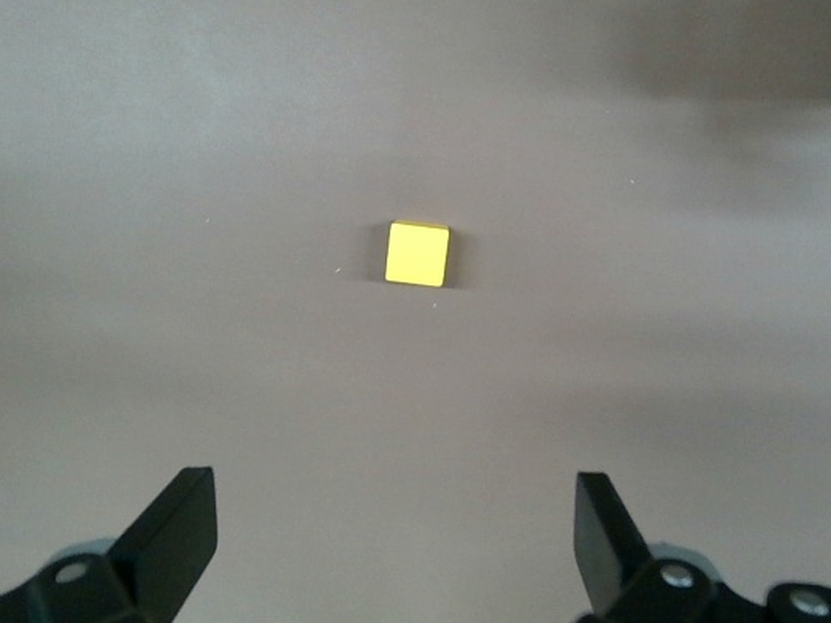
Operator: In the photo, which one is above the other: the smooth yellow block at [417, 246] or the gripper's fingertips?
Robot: the smooth yellow block at [417, 246]
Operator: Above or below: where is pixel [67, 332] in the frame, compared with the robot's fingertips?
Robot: above
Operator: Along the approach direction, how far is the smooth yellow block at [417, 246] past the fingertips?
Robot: ~36.7 cm
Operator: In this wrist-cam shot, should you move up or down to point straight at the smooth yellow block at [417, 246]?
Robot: up
